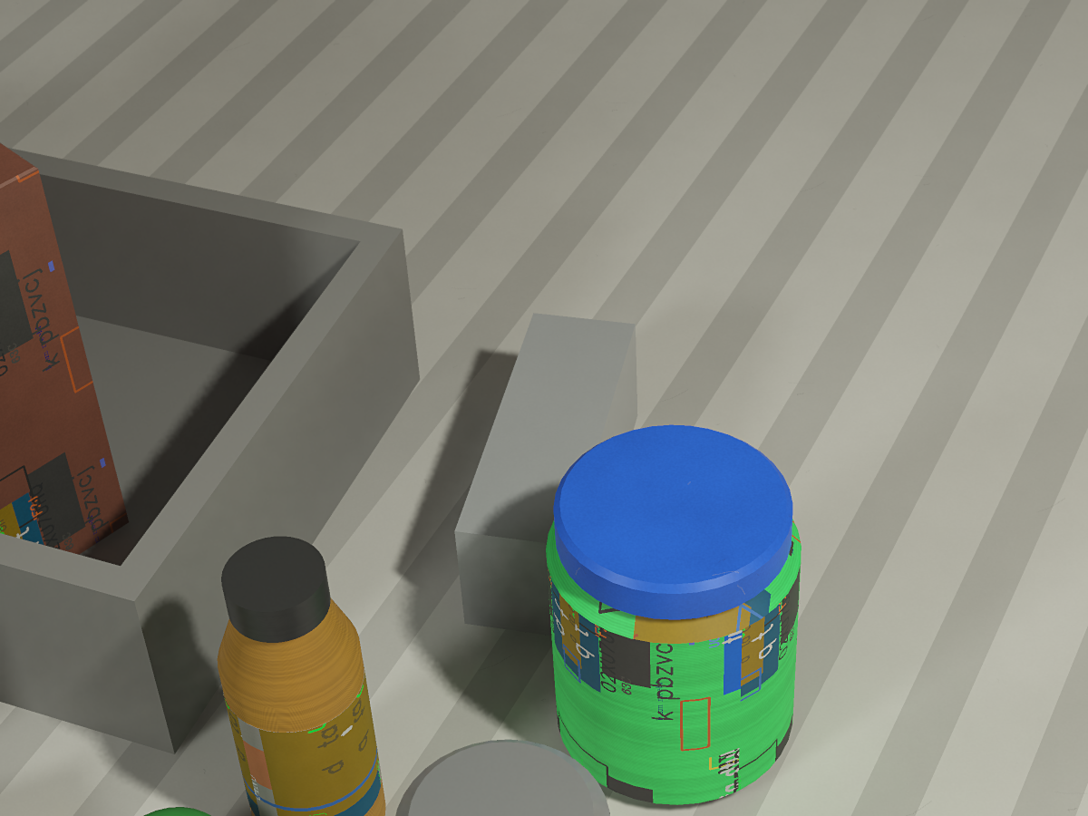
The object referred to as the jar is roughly 121 millimeters long.
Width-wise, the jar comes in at 75 millimeters.
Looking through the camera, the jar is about 602 millimeters away.
